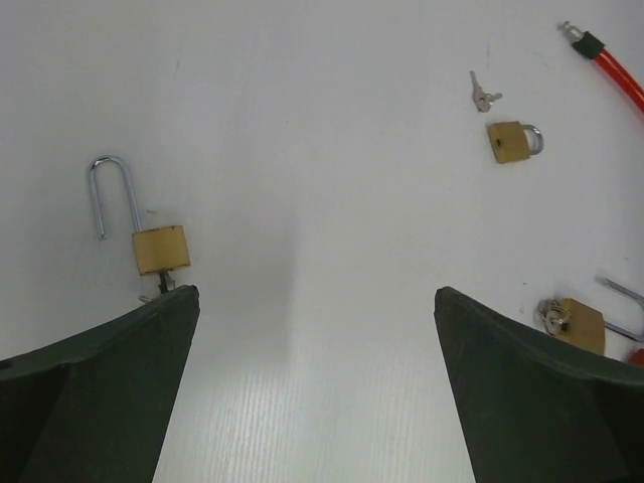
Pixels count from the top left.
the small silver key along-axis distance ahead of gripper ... 9.9 inches
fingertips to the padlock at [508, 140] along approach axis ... 8.4 inches
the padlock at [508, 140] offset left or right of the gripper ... right 6.6 inches
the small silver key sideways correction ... right 6.0 inches
